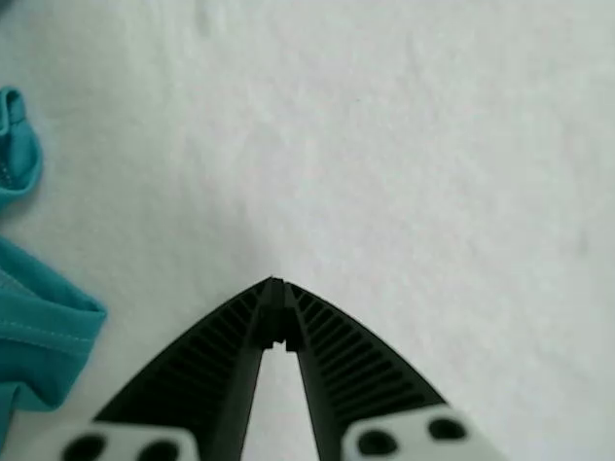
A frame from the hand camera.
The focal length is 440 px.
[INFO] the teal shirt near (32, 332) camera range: 14.7cm
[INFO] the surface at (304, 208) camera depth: 14.4cm
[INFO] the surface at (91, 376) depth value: 15.8cm
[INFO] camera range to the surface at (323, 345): 10.2cm
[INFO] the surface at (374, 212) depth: 14.3cm
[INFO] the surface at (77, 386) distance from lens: 15.9cm
